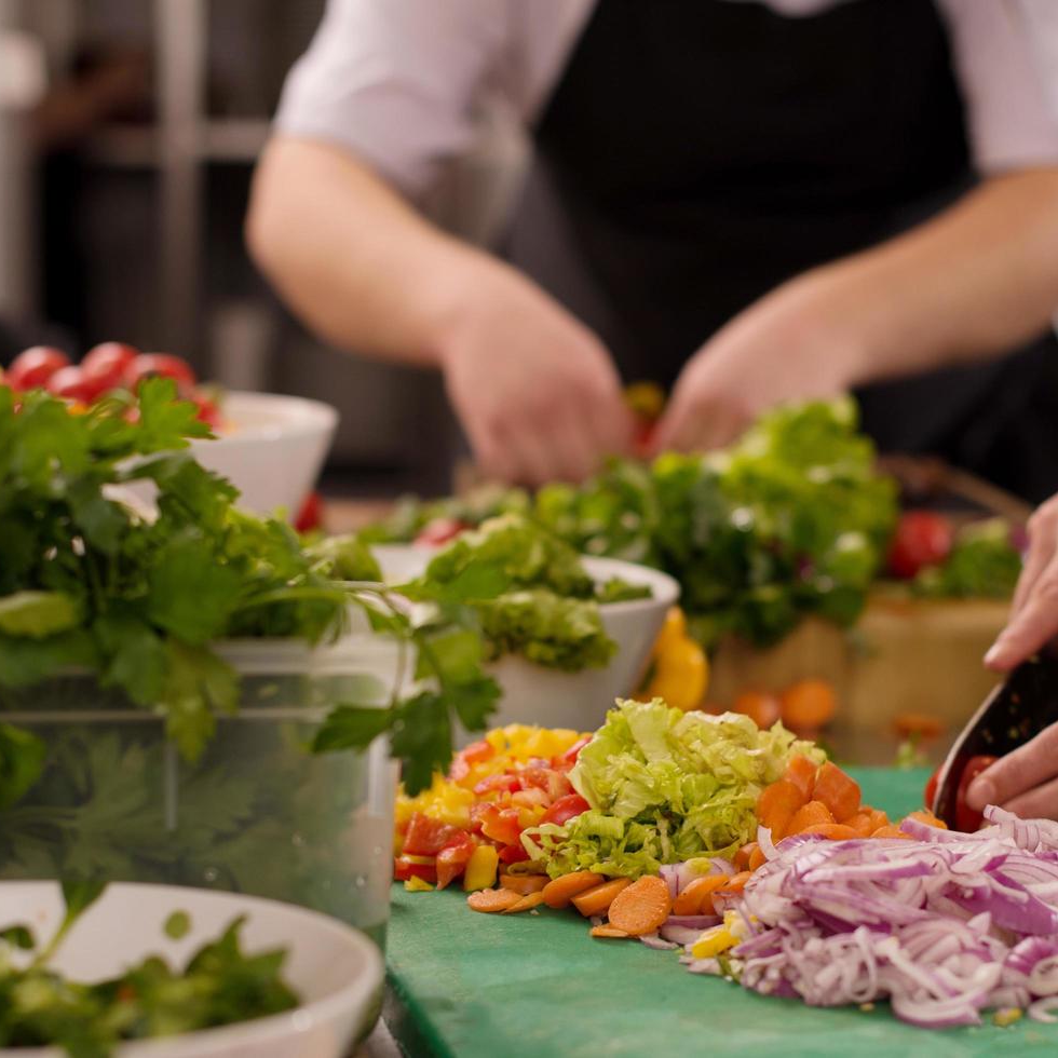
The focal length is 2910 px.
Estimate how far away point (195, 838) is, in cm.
103.2
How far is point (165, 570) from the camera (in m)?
1.01
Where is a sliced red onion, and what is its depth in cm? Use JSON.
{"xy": [944, 924], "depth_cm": 109.1}
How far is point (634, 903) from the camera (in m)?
1.16
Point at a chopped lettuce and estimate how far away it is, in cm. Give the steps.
Location: (668, 790)
Edges: (533, 850), (791, 737)
Size in pixels = √((791 − 533)² + (850 − 737)²) = 282 px
True size ≈ 11.6 cm
Distance = focal length × true size ÷ size in pixels = 2910 × 11.6 ÷ 282 = 119.7 cm
